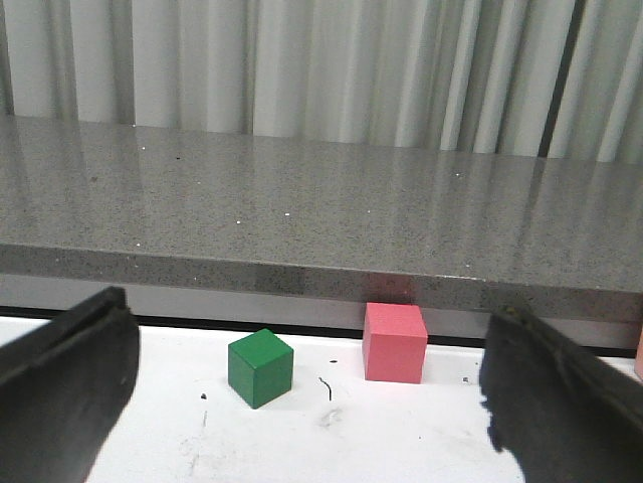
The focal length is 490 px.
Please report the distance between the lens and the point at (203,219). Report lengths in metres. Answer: The depth is 0.662 m.
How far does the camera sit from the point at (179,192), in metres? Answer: It's roughly 0.752 m from the lens.
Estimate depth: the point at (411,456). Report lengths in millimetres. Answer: Somewhere near 442 mm.
